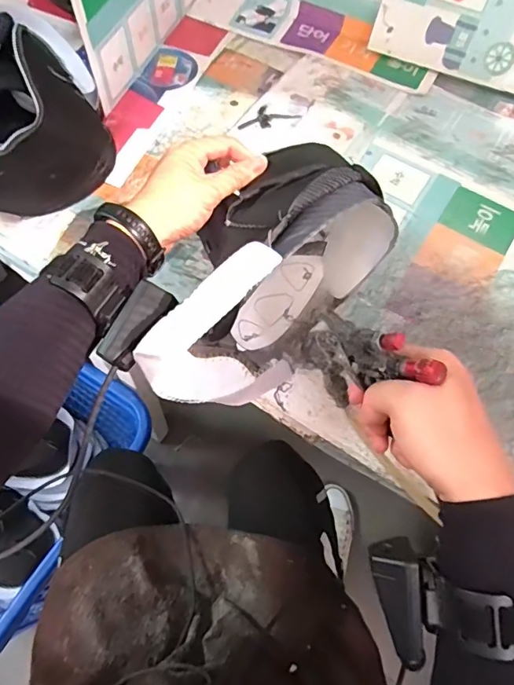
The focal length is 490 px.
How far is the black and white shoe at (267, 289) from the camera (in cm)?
43.5
